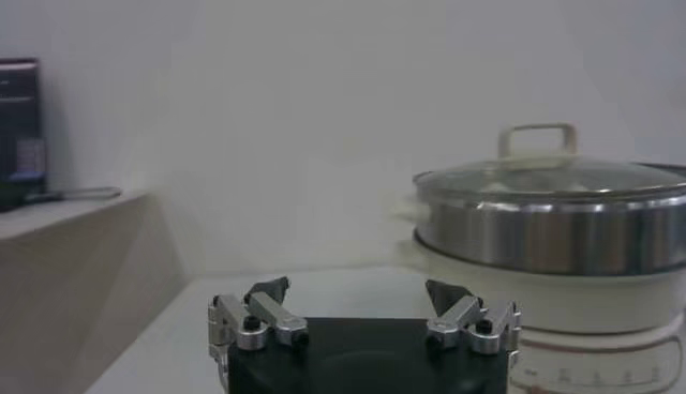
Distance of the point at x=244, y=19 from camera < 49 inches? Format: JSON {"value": true}
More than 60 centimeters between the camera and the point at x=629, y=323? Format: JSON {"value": false}
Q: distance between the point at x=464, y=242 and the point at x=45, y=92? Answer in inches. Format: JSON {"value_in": 33}
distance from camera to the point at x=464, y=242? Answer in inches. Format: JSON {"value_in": 14}
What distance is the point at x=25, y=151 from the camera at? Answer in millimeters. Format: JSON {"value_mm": 670}
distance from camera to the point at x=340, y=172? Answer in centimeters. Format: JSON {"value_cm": 74}
